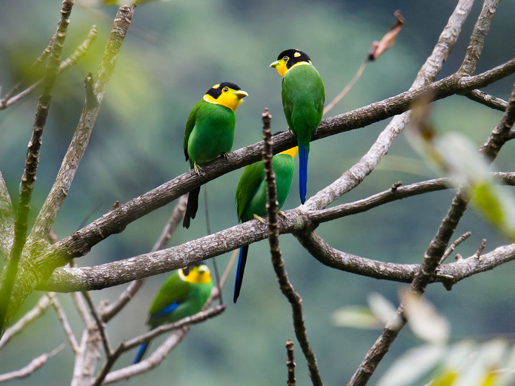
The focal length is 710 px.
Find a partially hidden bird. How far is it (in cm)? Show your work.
Position in the image: (258, 198)
Opposite edges: (233, 299), (292, 147)
Apparent span = √((292 − 233)² + (299 − 147)²) = 163 px
Real span ≈ 24.5 cm
Distance = focal length × real span / apparent span = 710 × 24.5 / 163 = 106.7 cm
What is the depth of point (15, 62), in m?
0.452
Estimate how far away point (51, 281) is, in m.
0.736
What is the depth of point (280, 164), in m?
1.075
